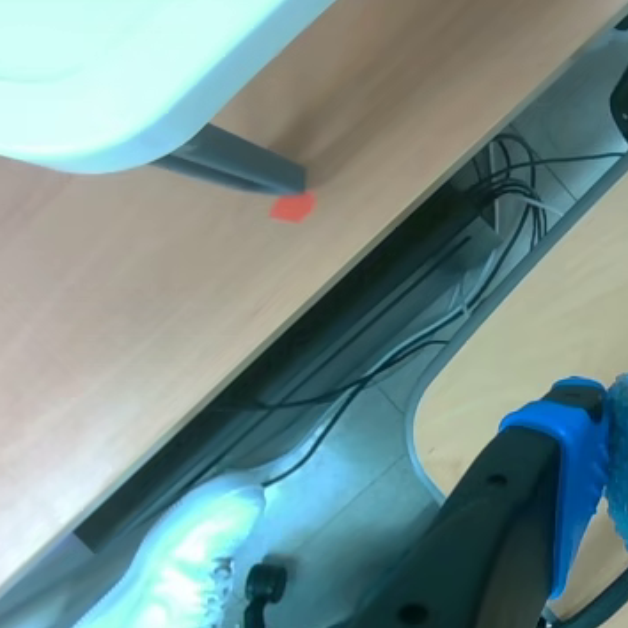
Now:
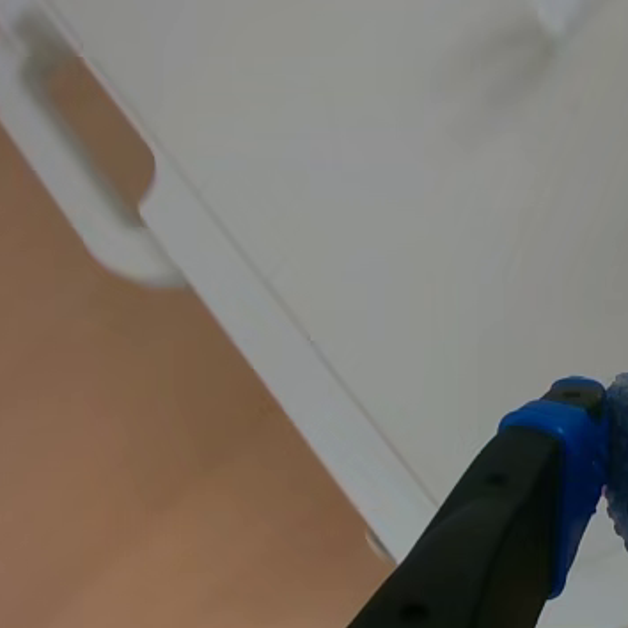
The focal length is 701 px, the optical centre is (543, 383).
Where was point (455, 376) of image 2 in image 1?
out of view
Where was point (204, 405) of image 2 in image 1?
out of view
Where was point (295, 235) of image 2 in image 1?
out of view
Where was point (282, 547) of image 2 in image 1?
out of view
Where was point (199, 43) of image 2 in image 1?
out of view
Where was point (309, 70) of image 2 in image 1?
out of view
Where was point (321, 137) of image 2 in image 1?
out of view
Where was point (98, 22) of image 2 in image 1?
out of view
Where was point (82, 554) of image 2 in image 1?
out of view
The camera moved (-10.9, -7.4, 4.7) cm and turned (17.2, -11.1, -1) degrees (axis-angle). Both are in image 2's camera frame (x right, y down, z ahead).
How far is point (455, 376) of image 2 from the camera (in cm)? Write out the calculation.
Match in image 1: out of view, so can't triangulate
Depth ≈ 21.2 cm
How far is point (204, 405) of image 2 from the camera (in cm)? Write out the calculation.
Match in image 1: out of view, so can't triangulate
Depth ≈ 48.0 cm
